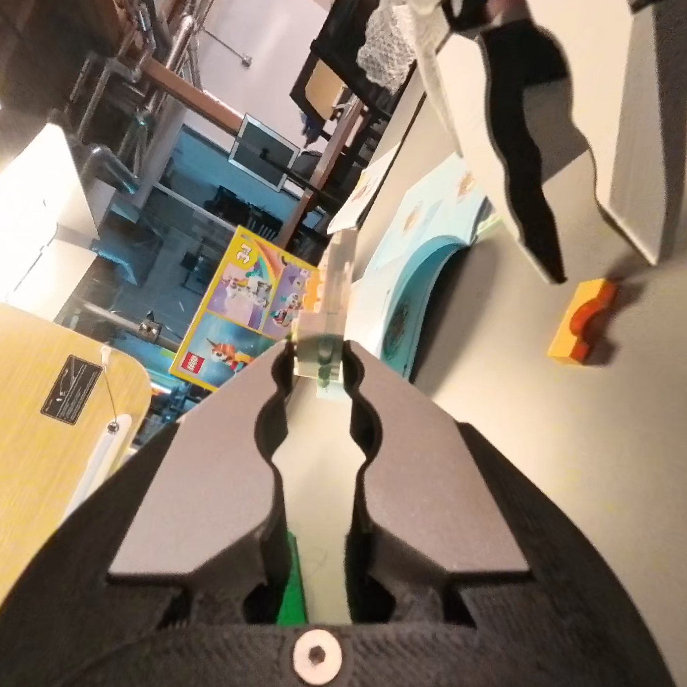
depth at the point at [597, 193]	13 centimetres
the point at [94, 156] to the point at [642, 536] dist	546 centimetres
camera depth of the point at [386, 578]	7 centimetres
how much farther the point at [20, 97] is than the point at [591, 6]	363 centimetres
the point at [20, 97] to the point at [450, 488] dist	523 centimetres
